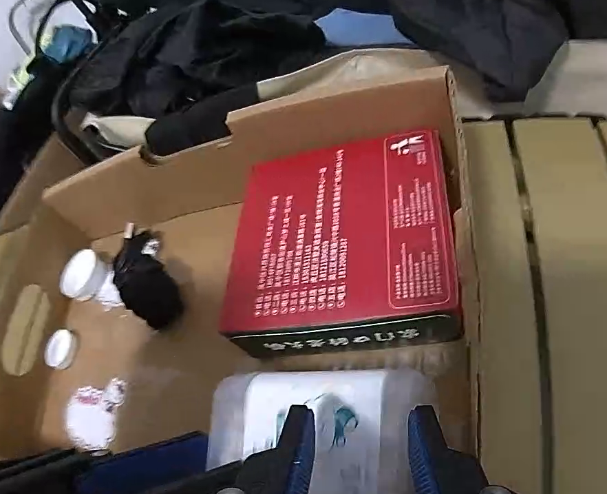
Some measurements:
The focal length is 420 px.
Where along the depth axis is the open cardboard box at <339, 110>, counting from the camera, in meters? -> Around 0.209 meters.
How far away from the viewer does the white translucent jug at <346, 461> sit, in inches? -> Around 4.7 inches.
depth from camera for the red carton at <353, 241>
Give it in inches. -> Around 7.2 inches.
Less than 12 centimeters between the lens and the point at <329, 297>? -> Nope.
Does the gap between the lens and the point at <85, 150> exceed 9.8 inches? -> Yep.
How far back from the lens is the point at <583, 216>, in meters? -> Around 0.188 meters.
